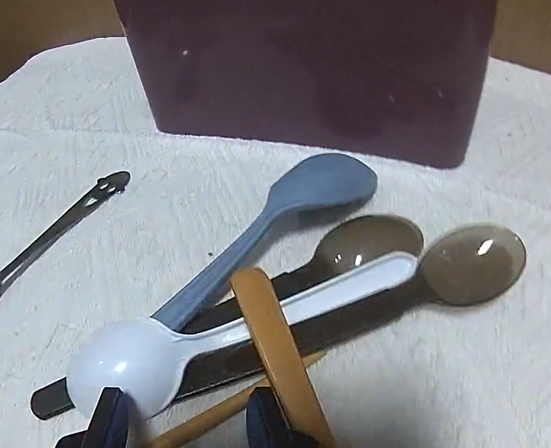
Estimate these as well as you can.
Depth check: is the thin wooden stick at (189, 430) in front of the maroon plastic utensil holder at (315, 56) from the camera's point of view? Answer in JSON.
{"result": true}

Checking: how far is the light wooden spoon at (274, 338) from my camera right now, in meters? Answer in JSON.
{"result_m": 0.125}

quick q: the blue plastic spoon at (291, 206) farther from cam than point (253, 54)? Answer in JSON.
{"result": false}

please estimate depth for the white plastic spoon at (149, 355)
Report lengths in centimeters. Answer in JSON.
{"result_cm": 11.7}

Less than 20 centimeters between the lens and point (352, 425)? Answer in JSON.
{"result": true}

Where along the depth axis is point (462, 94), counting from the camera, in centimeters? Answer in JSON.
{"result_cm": 17.3}

